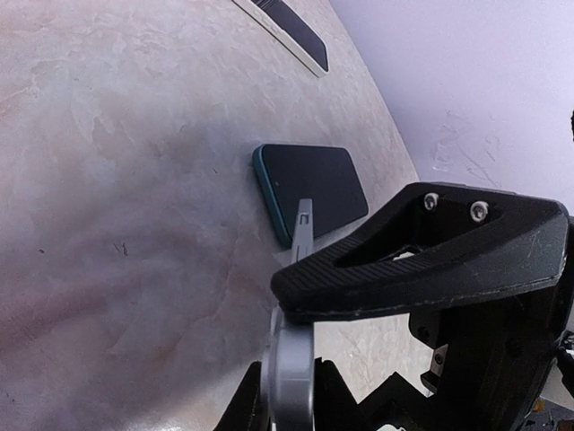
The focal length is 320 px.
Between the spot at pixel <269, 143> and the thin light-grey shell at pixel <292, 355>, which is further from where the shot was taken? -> the spot at pixel <269, 143>
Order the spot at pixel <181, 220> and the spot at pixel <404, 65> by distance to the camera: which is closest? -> the spot at pixel <181, 220>
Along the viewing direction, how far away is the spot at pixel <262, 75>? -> 25.0 centimetres
